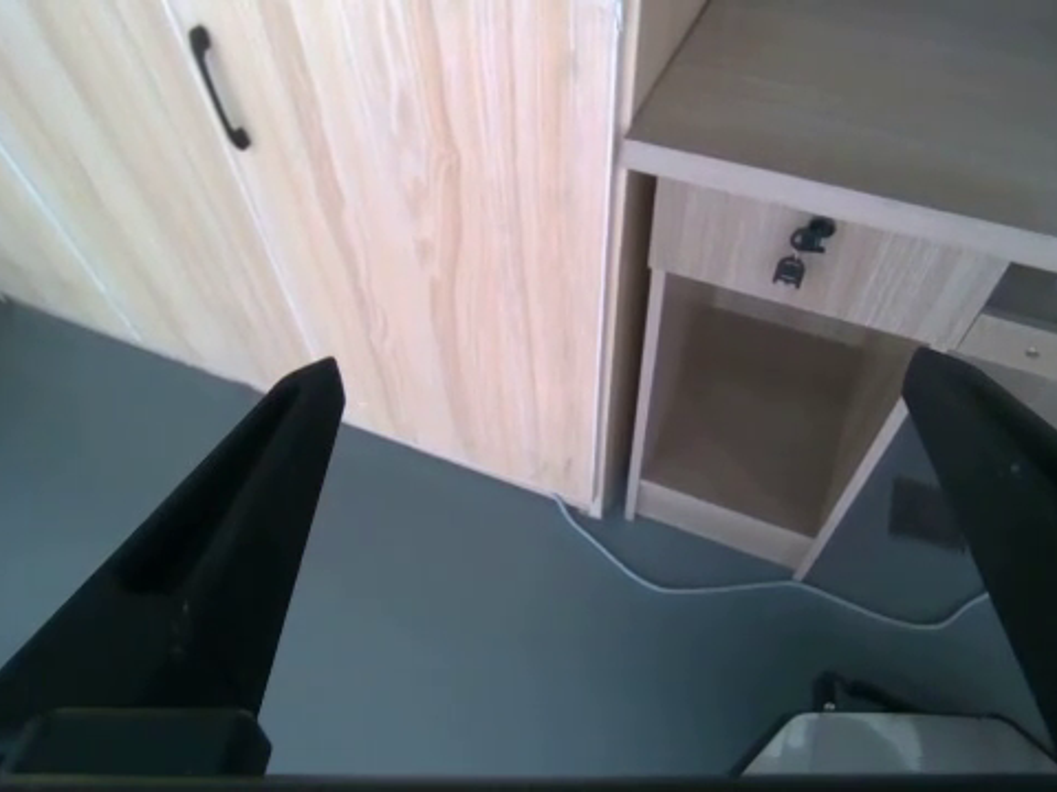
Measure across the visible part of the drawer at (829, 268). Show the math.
Actual span ≈ 29.2 cm
Endpoints: (655, 226), (981, 305)
Span in pixels = sqrt((981 - 655)^2 + (305 - 226)^2) = 335 px
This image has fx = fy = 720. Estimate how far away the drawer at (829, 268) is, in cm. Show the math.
Distance = focal length * actual span / span in pixels = 720 * 29.2 / 335 = 62.8 cm
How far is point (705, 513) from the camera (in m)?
1.09
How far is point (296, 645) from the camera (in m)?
1.05
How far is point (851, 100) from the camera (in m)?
0.64
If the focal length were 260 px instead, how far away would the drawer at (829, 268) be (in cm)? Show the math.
Distance = focal length * actual span / span in pixels = 260 * 29.2 / 335 = 22.7 cm
